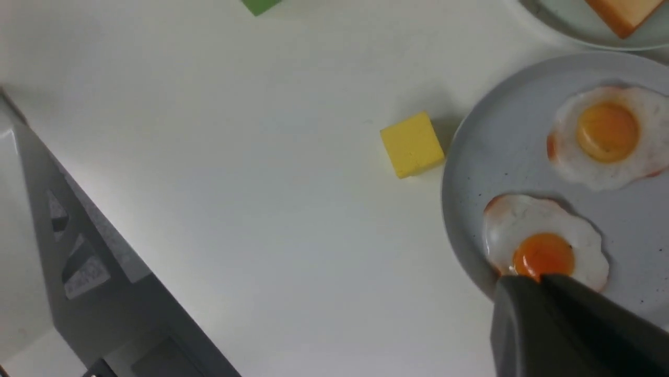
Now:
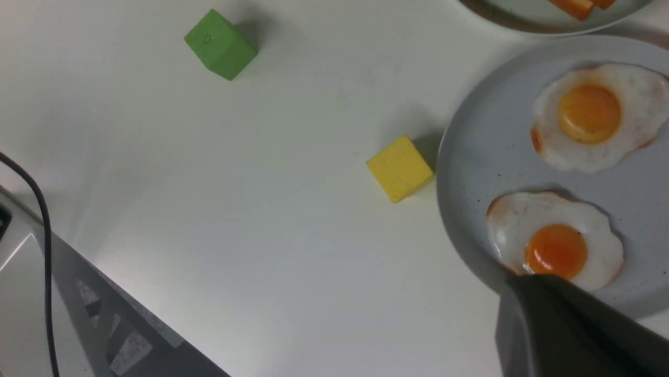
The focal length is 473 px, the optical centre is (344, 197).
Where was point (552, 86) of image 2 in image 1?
[579, 96]
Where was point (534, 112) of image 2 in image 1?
[555, 118]
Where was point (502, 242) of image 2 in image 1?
[493, 240]
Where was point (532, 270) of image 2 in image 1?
[517, 273]
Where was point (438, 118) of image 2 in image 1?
[460, 102]
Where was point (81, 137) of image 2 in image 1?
[84, 41]
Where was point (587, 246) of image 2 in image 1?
[575, 261]
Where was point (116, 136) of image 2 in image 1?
[121, 49]
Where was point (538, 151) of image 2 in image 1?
[550, 157]
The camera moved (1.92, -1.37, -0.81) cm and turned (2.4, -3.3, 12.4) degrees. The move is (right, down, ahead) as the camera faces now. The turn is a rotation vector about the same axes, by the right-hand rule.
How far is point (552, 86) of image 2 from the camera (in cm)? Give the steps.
In image 1: (579, 96)
Lens distortion: small
Without the rotation = (579, 96) rotated by (-2.4, 3.3, -12.4) degrees = (585, 62)
Shift in x = 585 - 552 = 33 px
Pixels from centre = 585 - 344 = 241 px
Depth = (focal length * move right - pixels from centre * move ahead) / shift = (473 * 1.92 - 241 * (-0.81)) / 33 = (908.16 - (-195.21)) / 33 = 1103.37 / 33 = 33.4 cm
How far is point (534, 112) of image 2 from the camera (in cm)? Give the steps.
In image 1: (555, 118)
Lens distortion: small
Without the rotation = (555, 118) rotated by (-2.4, 3.3, -12.4) degrees = (566, 89)
Shift in x = 566 - 534 = 32 px
Pixels from centre = 566 - 344 = 222 px
Depth = (focal length * move right - pixels from centre * move ahead) / shift = (473 * 1.92 - 222 * (-0.81)) / 32 = (908.16 - (-179.82)) / 32 = 1087.98 / 32 = 34.0 cm
